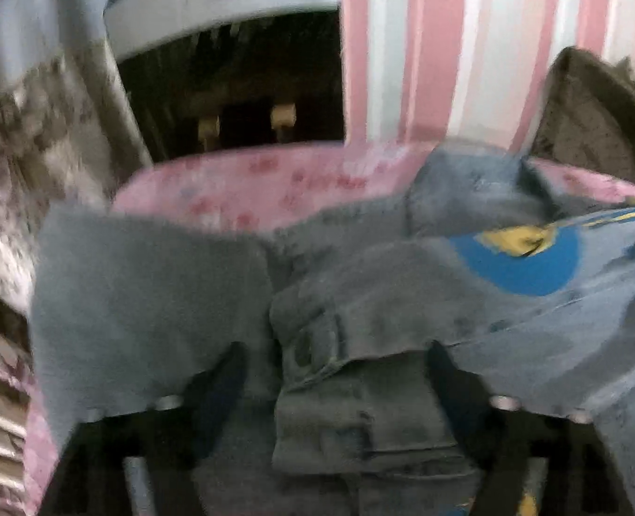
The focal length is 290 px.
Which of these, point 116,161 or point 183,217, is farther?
point 116,161

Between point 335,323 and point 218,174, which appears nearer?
point 335,323

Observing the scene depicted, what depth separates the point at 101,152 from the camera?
0.41 metres

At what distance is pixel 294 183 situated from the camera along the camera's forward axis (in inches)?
11.34

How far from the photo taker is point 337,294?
0.14 metres

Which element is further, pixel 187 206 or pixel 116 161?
pixel 116 161

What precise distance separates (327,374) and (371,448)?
39 millimetres

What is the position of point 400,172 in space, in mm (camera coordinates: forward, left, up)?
(288, -86, 92)

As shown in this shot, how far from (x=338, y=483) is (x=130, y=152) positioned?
0.78 metres

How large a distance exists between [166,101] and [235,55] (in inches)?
5.38

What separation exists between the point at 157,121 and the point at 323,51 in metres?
0.29

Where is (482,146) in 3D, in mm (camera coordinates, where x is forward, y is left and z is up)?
(759, -513, 362)

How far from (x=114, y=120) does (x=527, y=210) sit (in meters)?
0.83

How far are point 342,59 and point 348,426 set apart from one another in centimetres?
43.3

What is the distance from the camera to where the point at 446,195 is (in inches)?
8.73

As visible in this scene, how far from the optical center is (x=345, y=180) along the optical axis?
0.28 meters

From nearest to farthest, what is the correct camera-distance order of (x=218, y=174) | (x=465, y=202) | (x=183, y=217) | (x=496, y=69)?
(x=465, y=202) → (x=183, y=217) → (x=218, y=174) → (x=496, y=69)

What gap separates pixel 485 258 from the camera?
0.463ft

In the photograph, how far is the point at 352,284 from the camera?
0.14 m

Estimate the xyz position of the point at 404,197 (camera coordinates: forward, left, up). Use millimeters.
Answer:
(247, -77, 55)

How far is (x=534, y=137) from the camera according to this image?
0.69m

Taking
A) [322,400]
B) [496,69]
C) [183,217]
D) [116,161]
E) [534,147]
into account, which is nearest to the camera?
[322,400]

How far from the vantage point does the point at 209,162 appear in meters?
0.34
